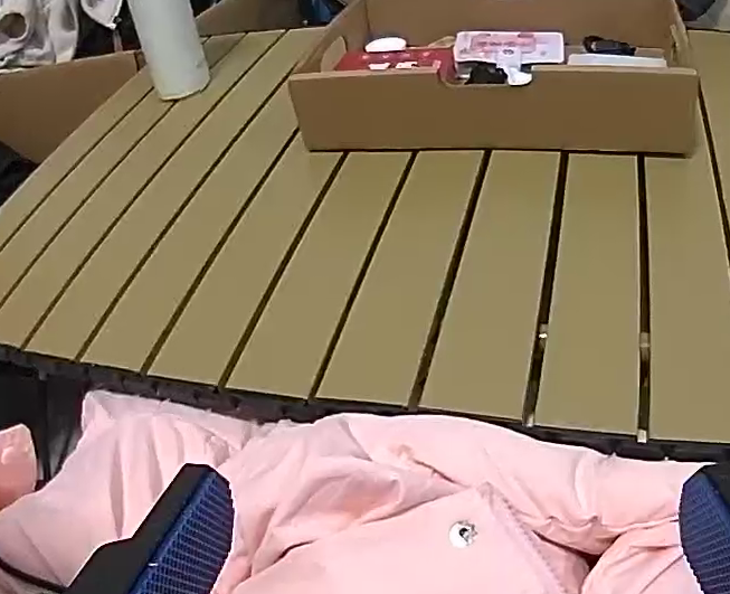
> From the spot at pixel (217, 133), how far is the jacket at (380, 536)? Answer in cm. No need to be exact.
Looks like 47 centimeters.
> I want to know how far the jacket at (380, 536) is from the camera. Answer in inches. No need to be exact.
Approximately 10 inches.
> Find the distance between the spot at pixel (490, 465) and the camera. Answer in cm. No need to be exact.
30 centimeters or so.
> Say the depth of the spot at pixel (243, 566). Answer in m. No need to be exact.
It's roughly 0.30 meters from the lens.
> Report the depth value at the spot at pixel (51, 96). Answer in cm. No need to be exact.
Its depth is about 91 centimeters.
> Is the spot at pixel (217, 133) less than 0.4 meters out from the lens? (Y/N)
N
